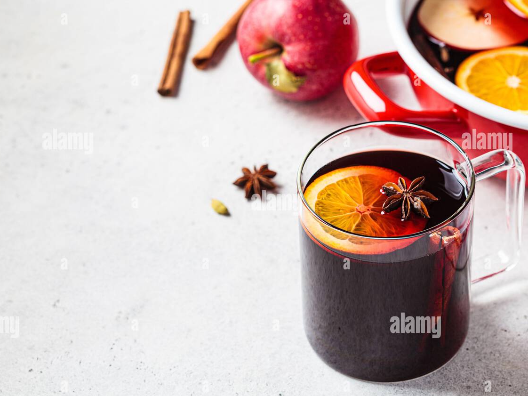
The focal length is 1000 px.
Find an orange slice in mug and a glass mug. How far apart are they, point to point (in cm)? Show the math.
Orange slice in mug: pixel (358, 210), depth ≈ 43.8 cm
Glass mug: pixel (398, 274), depth ≈ 43.6 cm
Difference in the image plane ≈ 3.3 cm
Depth difference = 43.8 − 43.6 = 0.2 cm
Straight-line distance = √(difference in the image plane² + depth difference²) = √(3.3² + 0.2²) = 3.3 cm
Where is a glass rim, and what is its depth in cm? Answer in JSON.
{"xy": [388, 123], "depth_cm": 45.7}
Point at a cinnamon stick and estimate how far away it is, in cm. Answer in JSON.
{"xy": [176, 56], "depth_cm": 68.2}
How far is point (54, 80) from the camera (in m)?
0.687
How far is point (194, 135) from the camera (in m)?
0.631
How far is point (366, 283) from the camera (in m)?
0.441
